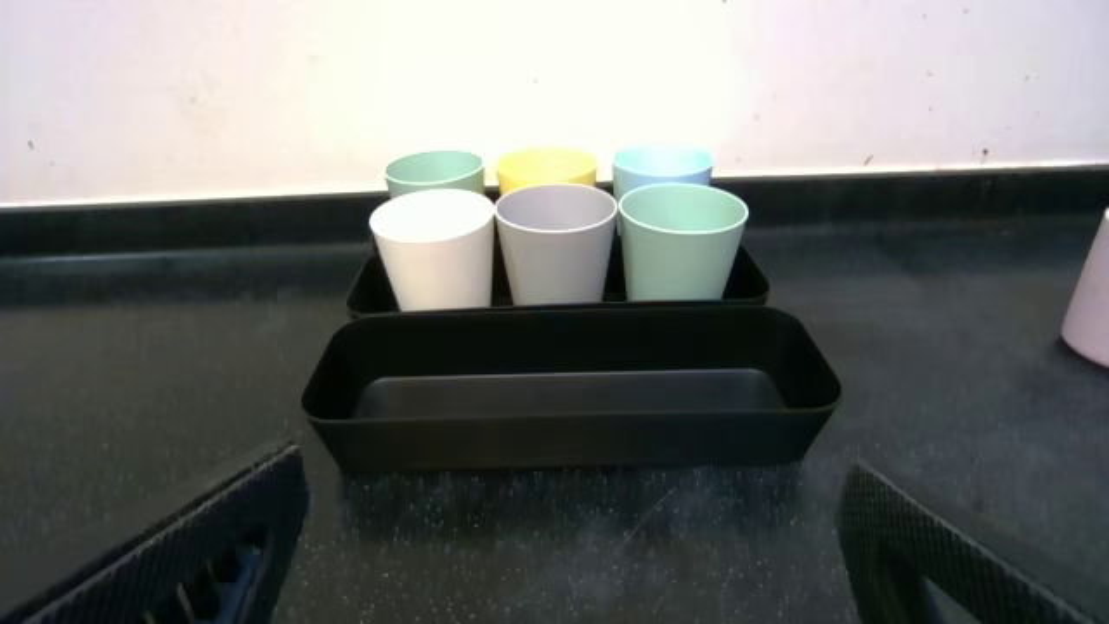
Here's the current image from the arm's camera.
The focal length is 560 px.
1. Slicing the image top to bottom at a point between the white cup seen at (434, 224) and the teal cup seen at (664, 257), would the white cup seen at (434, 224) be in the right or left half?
left
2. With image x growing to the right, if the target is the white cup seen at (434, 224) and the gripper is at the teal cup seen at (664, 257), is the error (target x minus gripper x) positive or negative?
negative
